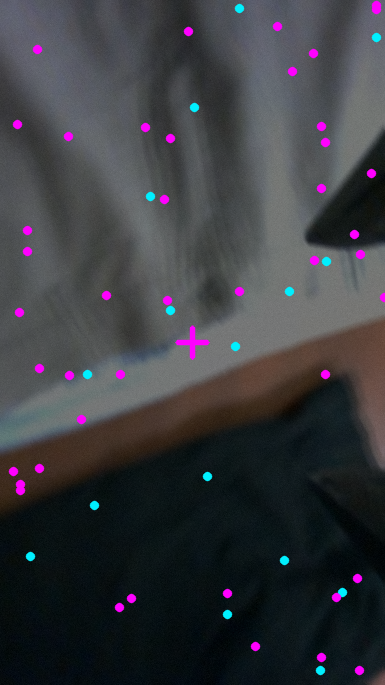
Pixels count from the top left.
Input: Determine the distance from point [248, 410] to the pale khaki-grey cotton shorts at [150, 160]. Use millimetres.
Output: 178 mm
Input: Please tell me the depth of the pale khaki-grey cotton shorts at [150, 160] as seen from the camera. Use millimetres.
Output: 245 mm
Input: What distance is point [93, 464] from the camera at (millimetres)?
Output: 263 mm
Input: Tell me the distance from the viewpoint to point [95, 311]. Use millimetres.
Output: 250 mm
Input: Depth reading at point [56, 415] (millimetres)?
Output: 253 mm
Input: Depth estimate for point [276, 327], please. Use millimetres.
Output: 283 mm
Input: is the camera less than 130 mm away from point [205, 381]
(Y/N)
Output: N
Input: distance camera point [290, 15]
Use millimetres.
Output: 254 mm
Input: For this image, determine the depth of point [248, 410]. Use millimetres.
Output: 287 mm
